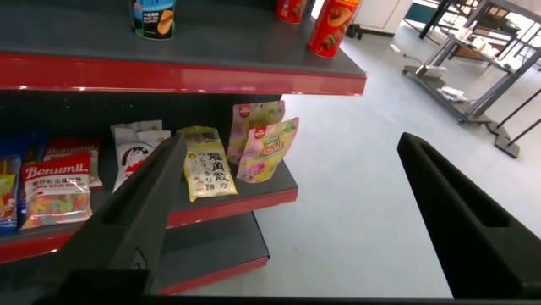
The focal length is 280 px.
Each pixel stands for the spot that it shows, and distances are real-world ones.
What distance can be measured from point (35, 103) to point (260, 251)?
2.971 ft

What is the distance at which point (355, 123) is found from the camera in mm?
2240

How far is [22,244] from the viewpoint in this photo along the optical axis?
568 millimetres

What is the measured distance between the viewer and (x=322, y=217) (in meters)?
1.55

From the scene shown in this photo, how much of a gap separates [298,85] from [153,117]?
52.5cm

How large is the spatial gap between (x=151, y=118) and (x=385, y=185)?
156.7 centimetres

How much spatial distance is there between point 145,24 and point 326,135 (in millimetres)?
1728

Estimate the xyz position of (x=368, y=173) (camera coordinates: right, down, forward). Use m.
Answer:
(0.680, 0.135, 1.902)

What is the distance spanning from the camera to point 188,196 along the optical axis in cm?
73.9

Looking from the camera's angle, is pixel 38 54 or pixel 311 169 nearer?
pixel 38 54

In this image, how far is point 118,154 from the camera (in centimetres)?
71.2

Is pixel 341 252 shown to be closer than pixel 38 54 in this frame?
No

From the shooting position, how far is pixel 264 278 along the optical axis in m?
1.23

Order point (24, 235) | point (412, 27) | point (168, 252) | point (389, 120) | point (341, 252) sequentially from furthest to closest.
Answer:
1. point (412, 27)
2. point (389, 120)
3. point (341, 252)
4. point (168, 252)
5. point (24, 235)

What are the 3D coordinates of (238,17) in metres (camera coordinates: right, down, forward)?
(-0.069, -0.304, 0.616)

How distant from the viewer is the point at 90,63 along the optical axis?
1.154ft

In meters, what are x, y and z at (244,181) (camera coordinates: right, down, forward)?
(-0.077, 0.086, 0.854)

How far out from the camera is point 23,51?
325 mm

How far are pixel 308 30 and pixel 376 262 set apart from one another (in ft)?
4.13

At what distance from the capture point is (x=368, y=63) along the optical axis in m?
3.11

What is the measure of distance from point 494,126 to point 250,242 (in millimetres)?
3034

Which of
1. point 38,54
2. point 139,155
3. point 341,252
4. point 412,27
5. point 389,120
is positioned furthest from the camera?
point 412,27
